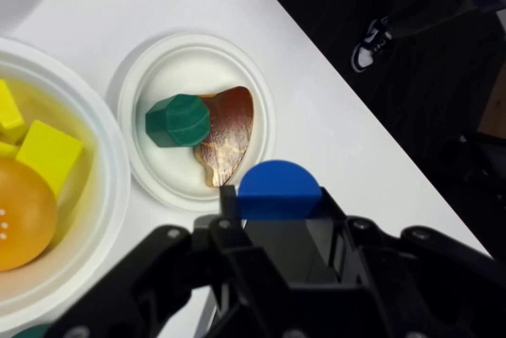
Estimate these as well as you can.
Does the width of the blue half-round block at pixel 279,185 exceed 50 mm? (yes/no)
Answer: no
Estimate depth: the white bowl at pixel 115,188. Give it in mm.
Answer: Roughly 217 mm.
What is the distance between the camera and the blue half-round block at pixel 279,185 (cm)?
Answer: Roughly 15.7 cm.
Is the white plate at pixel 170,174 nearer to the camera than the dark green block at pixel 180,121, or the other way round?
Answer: The dark green block, it seems.
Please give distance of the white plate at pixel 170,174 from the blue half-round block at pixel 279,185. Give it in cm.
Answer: I get 14.7 cm.
